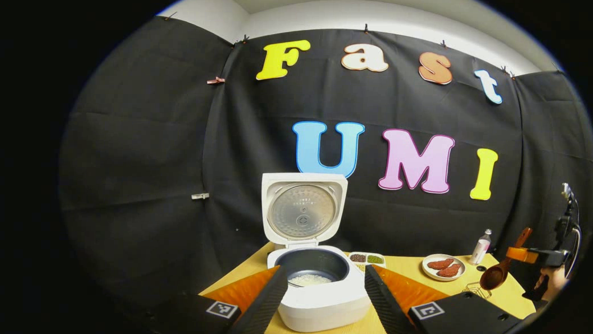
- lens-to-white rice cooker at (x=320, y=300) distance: 0.262m
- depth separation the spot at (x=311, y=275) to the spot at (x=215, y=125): 0.424m
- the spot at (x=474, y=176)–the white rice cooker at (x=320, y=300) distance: 0.900m
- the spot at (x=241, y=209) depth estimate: 0.919m
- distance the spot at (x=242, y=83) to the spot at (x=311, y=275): 1.086m
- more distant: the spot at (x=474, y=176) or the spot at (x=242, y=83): the spot at (x=242, y=83)
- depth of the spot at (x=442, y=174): 0.623m
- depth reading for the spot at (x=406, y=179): 0.680m
